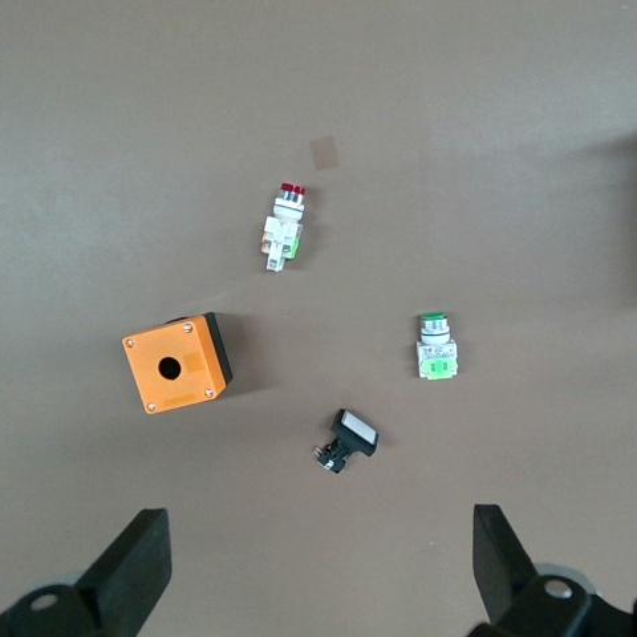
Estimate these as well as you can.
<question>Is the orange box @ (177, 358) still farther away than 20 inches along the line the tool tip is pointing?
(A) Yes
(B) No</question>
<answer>B</answer>
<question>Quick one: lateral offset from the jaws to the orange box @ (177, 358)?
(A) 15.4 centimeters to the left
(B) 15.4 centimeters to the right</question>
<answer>A</answer>
